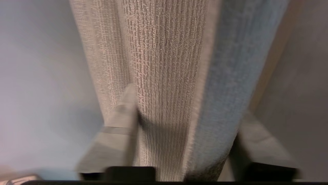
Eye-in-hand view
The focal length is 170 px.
Work out how far pixel <91, 87> is from the camera's viewpoint. Answer: Depth: 54.4 centimetres.
